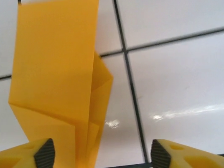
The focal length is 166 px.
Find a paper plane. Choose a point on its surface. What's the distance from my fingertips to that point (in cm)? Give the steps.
Where the fingertips would meet: pixel (102, 146), depth ≈ 9.4 cm
Paper plane: pixel (57, 81), depth ≈ 14.2 cm
Ahead = object depth - fingertip depth = 14.2 - 9.4 = 4.8 cm
Right of the fingertips ≈ -3.8 cm
Down from the fingertips ≈ -3.8 cm
Distance = √(ahead² + right² + down²) = √(4.8² + (-3.8)² + (-3.8)²) = 7.2 cm
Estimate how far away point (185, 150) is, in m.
0.074
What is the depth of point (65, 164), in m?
0.139
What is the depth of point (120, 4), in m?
0.157
